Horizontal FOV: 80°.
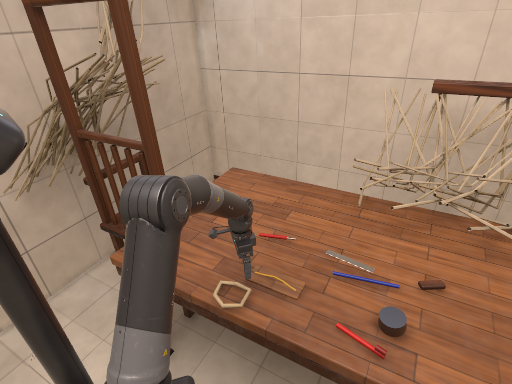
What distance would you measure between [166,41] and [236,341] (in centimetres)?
232.6

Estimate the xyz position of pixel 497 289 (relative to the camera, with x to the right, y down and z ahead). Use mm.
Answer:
(872, 352, 1100)

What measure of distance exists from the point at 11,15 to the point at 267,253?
1.81m

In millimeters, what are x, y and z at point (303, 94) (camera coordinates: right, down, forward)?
(400, -821, 2563)

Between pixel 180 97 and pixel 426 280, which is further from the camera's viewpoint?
pixel 180 97

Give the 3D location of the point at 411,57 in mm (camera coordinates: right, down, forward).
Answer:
(1058, -915, 2072)

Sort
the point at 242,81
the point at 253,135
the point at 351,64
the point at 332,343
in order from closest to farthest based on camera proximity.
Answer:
the point at 332,343
the point at 351,64
the point at 242,81
the point at 253,135

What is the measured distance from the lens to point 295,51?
243.3cm

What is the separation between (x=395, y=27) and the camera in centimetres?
203.9

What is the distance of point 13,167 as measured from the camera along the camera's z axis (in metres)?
1.76

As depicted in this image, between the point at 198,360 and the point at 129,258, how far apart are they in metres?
1.44

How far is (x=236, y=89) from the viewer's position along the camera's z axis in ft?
9.38

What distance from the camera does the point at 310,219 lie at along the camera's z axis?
4.981 feet

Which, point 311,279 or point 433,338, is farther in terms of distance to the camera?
point 311,279

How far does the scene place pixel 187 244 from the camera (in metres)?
1.39

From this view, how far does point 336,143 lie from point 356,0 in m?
1.04

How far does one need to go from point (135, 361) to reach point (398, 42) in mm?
2348

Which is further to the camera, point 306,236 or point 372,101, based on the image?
point 372,101

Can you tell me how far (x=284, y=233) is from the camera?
1.43m

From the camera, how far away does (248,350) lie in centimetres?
171.7

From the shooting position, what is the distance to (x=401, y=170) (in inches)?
62.33

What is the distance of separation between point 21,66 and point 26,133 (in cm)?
36.7

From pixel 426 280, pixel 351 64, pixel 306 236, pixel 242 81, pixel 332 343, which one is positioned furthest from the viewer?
pixel 242 81
